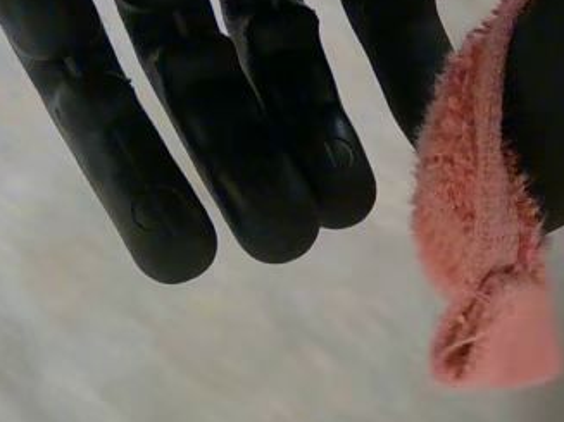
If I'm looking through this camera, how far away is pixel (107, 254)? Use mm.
557
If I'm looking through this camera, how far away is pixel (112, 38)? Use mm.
580
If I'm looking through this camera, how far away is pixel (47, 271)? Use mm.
555
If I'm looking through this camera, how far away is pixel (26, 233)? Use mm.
560
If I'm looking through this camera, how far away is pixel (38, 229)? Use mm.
561
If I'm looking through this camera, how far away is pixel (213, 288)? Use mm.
553
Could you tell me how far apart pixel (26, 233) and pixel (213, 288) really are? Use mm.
153
